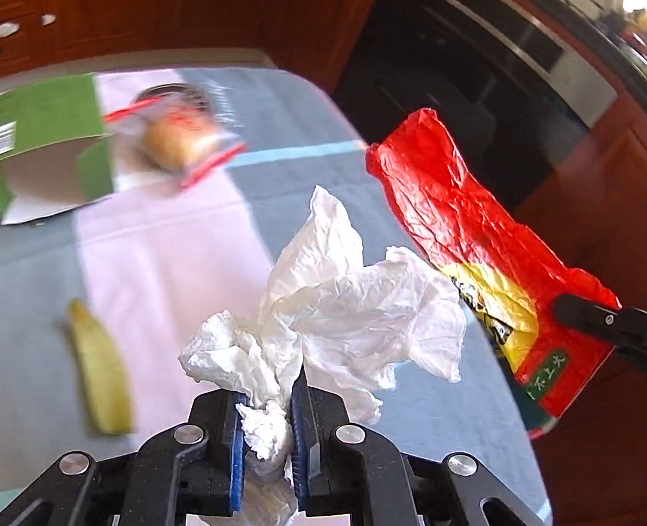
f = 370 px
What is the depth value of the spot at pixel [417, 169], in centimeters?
21.8 centimeters

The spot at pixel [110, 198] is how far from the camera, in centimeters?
24.8 centimeters

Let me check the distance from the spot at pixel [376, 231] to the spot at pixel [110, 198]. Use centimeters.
22.5 centimeters

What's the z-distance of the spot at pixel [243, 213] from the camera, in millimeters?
287 millimeters

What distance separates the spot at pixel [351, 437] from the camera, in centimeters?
7.8 centimeters

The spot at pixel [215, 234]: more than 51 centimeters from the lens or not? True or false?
false

